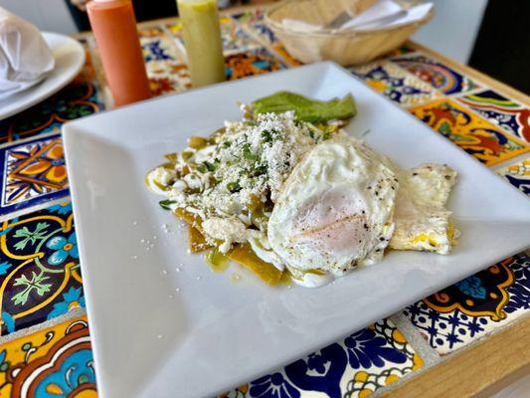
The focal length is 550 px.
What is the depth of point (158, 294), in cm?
33.0
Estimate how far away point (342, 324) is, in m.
0.29
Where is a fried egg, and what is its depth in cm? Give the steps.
Pixel: (334, 209)
Edges: (292, 274), (372, 150)
Size in the image = √((372 − 292)² + (274 − 150)²) = 148 px
Physical size ≈ 9.0 cm
Depth = focal length × physical size ÷ size in the image = 550 × 9.0 ÷ 148 = 33.4 cm
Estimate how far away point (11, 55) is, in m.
0.47
